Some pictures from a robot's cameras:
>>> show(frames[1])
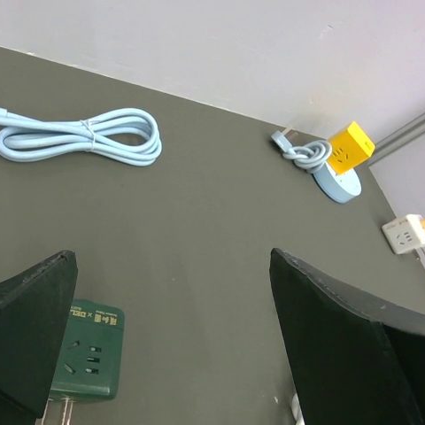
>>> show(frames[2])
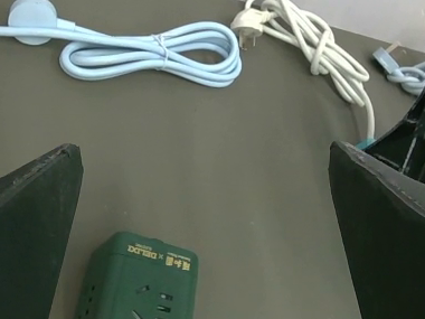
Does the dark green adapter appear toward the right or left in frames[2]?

Left

